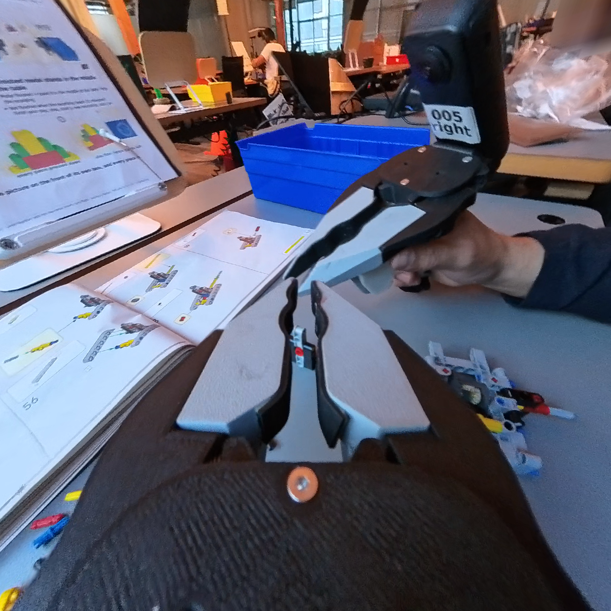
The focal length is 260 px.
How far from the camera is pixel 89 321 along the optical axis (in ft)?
0.823

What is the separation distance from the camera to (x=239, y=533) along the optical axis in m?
0.044

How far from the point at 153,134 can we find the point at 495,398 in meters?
0.541

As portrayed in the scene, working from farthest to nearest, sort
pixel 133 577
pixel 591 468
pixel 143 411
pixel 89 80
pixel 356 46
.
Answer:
pixel 356 46
pixel 89 80
pixel 591 468
pixel 143 411
pixel 133 577

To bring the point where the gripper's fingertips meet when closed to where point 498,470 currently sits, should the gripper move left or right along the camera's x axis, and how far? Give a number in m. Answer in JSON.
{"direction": "right", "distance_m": 0.042}

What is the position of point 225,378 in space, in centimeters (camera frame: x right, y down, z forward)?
(-2.4, 2.2, 7.6)

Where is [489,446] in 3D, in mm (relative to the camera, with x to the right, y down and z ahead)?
(43, 33, 60)

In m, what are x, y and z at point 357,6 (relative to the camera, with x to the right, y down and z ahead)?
(0.498, -2.860, 2.452)

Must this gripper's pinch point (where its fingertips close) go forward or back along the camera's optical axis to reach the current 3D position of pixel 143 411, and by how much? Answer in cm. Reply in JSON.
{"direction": "back", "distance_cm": 8.5}

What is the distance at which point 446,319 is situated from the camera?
10.21 inches

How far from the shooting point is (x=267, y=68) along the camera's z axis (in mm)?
4208

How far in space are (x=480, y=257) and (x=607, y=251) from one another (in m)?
0.110

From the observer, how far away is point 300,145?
596mm

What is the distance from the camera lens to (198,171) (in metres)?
2.864

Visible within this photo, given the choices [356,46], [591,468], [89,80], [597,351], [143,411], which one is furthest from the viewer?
[356,46]

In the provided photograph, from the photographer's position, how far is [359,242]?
17.6 centimetres

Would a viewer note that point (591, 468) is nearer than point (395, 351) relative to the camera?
No

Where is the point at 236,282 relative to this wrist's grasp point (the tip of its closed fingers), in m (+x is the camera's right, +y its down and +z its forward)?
(-0.085, -0.014, 0.164)

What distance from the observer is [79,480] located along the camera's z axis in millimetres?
171

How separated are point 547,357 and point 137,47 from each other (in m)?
7.414

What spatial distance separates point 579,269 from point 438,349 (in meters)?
0.145

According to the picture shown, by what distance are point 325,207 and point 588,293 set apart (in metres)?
0.346

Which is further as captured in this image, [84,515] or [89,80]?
[89,80]

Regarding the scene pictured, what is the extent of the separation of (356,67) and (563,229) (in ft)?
12.647

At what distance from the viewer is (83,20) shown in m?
4.607

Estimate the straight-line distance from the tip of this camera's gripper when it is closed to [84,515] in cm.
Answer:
12.4

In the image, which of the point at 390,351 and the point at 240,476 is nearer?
the point at 240,476
